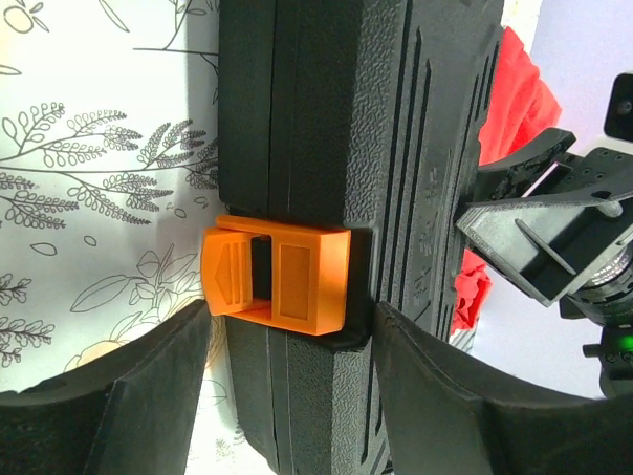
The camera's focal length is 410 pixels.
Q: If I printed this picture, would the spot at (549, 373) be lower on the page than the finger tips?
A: yes
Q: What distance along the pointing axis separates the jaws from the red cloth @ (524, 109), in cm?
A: approximately 32.9 cm
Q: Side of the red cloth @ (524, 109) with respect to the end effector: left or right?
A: right
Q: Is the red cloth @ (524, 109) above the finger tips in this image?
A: yes
